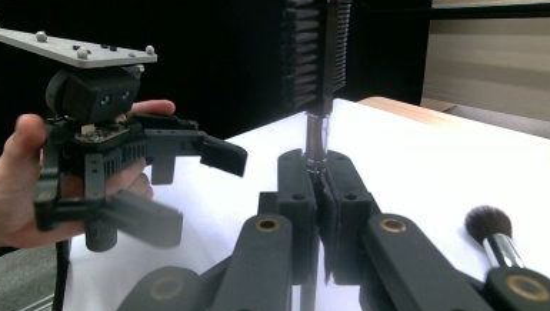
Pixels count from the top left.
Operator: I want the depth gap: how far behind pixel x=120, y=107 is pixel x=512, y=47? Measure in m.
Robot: 1.0 meters.
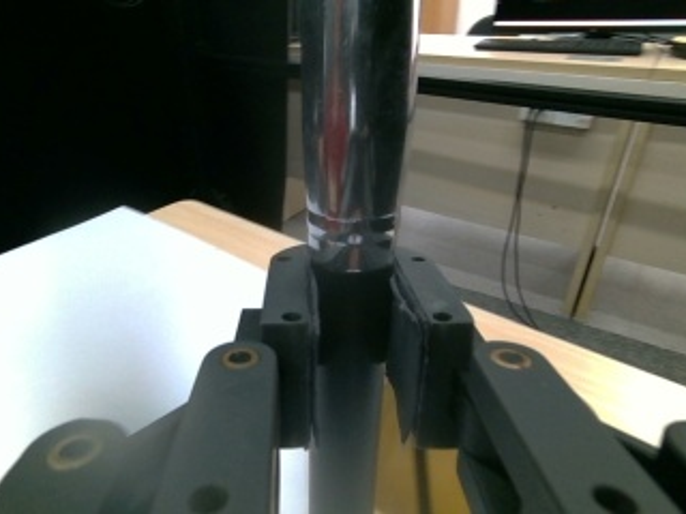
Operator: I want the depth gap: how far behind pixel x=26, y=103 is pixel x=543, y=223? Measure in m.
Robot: 0.4 meters.
